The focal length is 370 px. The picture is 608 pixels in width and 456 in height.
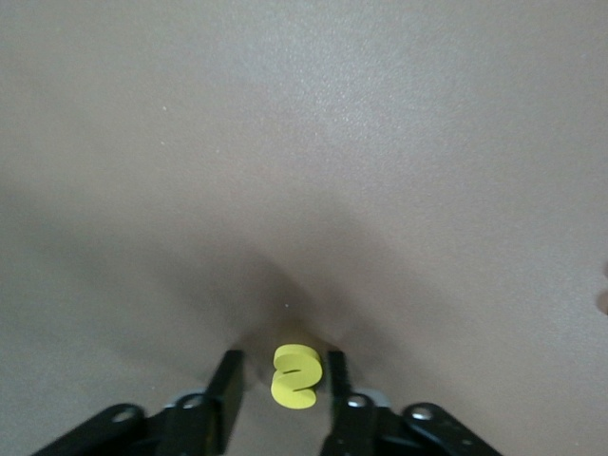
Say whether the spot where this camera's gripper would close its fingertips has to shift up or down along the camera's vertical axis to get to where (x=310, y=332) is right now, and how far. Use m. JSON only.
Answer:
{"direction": "up", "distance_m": 0.021}

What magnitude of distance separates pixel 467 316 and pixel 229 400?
9.9cm

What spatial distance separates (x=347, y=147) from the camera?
13.9 centimetres

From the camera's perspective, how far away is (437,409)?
0.356ft

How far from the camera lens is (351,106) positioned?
13.7 cm

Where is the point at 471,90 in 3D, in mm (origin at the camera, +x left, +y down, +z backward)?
(-61, -53, -136)

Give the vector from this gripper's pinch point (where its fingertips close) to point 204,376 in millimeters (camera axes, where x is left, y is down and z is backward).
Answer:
(33, -2, 11)

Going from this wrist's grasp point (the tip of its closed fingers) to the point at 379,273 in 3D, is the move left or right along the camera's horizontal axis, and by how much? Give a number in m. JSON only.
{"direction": "right", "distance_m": 0.039}

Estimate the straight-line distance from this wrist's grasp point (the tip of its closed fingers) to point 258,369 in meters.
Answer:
0.016

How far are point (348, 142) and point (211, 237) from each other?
6.4cm

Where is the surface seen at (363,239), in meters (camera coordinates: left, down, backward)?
(-0.022, 0.003, -0.145)

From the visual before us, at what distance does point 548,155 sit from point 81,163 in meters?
0.179

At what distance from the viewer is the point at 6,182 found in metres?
0.142

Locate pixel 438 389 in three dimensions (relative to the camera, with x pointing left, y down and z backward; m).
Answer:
(-0.055, 0.066, -0.154)

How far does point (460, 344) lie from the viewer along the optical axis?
15.1cm

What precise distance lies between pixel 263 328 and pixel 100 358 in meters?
0.070

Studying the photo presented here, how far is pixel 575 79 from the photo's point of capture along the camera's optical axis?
0.135 m

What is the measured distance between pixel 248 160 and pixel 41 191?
82 mm

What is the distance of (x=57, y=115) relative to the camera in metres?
0.138

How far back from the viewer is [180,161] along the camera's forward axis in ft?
0.461

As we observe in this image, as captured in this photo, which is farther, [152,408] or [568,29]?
[152,408]

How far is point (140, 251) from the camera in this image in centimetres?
14.6
